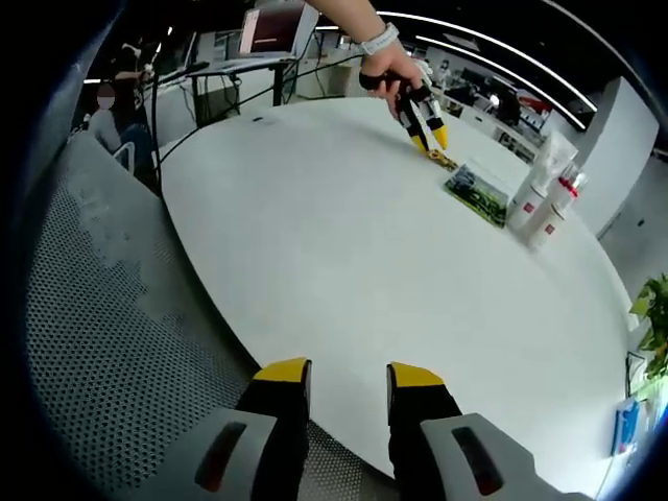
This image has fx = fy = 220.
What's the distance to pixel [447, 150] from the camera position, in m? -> ~0.418 metres
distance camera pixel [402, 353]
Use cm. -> ~14.9 centimetres
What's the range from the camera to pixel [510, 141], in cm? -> ~269.6 centimetres
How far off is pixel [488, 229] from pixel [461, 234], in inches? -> ~2.6 inches
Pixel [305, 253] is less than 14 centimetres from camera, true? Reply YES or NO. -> NO
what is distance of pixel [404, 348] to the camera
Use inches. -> ~6.0 inches
